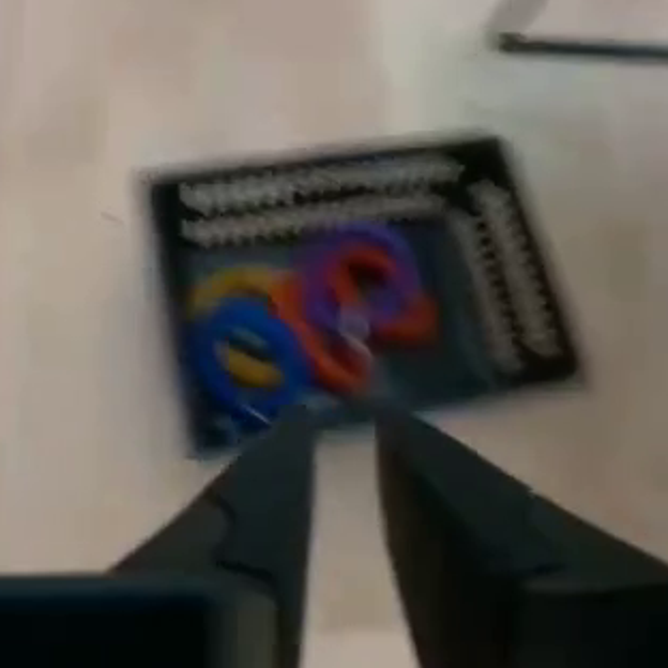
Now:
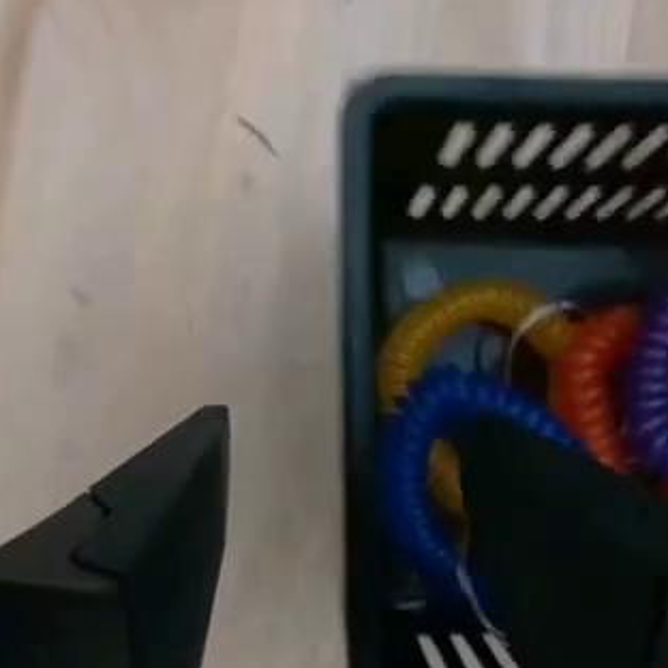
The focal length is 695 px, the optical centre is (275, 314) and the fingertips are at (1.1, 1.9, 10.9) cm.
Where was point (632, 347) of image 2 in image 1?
[309, 283]
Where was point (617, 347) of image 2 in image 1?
[303, 287]
